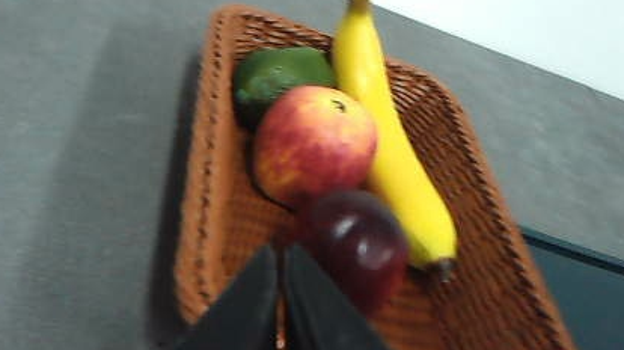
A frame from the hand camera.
Please report the left/right offset of the plum from the gripper.

right by 3.6 cm

How far should I advance the hand so its fingertips are level with the plum?

~17.0 cm

In the wrist cam, what up/down offset separates the end effector's pointing axis from the brown wicker basket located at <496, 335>?

down by 16.4 cm

If the gripper were to line up with the red-orange fruit located at <314, 144>, would it shift left or right?

right

how far the yellow banana from gripper fingers

~31.6 cm

How much distance separates the camera from the green fruit located at <281, 76>?

~42.6 cm

Follow the gripper's pointing line: does it get within 2.6 cm of the green fruit located at <281, 76>?

no

